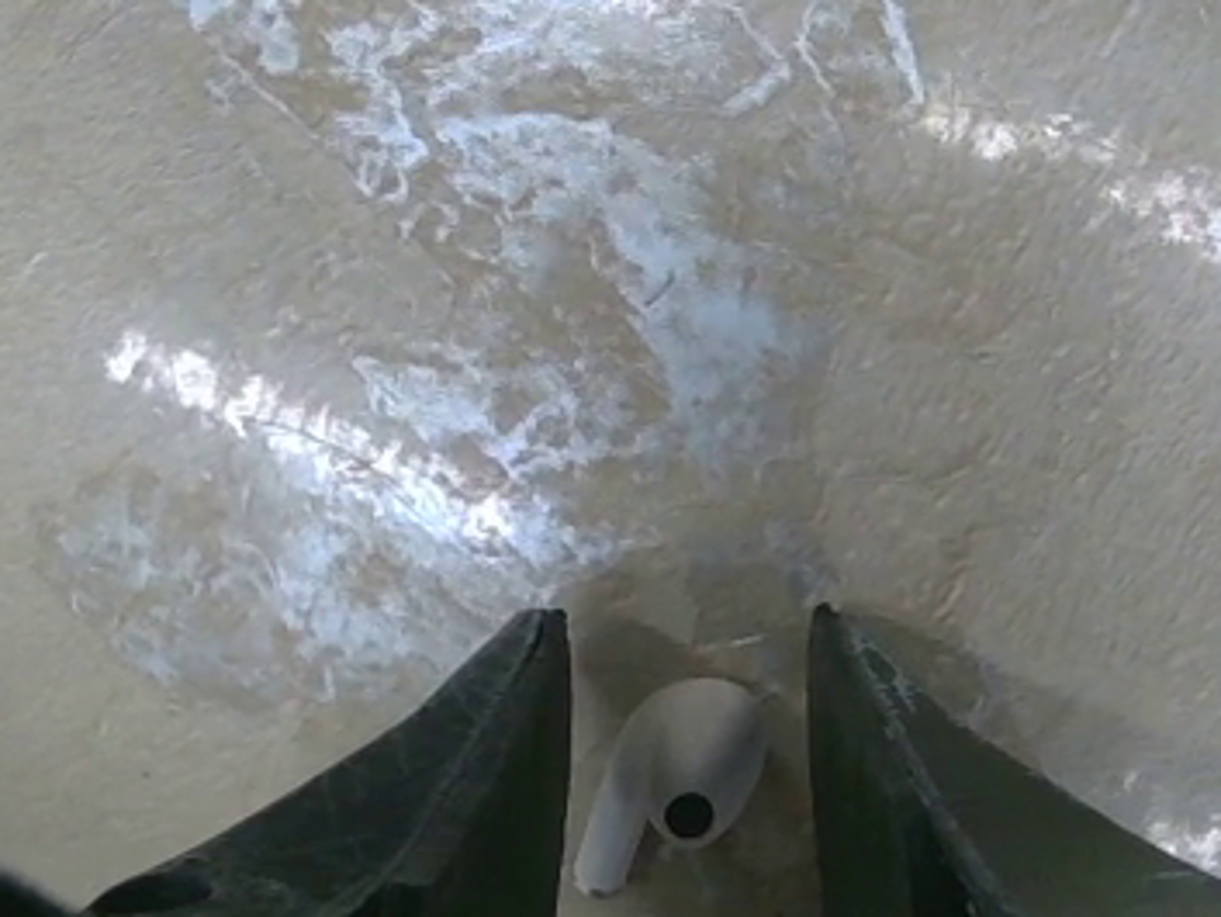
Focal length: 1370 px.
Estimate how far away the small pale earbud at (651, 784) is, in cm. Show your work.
Real size ~ 1.6 cm
Edge pixels: (606, 769), (734, 814)
Apparent size = sqrt((734 - 606)**2 + (814 - 769)**2) = 136 px
Depth = focal length * real size / apparent size = 1370 * 1.6 / 136 = 16.1 cm
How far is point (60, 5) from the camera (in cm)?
15.7
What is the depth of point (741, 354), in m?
0.15
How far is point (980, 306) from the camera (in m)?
0.14
